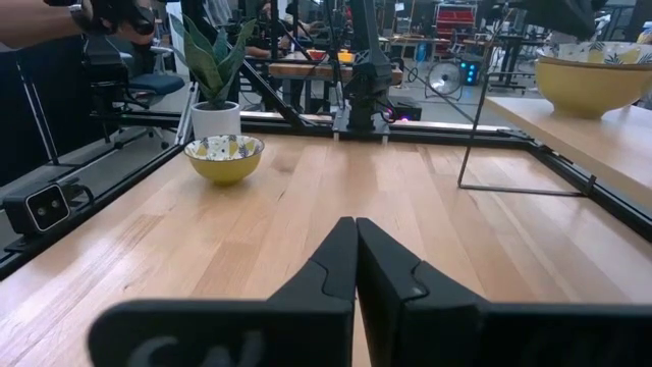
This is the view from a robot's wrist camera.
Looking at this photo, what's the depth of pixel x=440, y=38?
442.1 cm
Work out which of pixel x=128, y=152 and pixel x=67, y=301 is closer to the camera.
pixel x=67, y=301
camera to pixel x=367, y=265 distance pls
8.5 cm
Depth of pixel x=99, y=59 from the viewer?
72.6 cm
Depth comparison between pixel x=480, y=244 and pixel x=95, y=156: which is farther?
pixel x=95, y=156
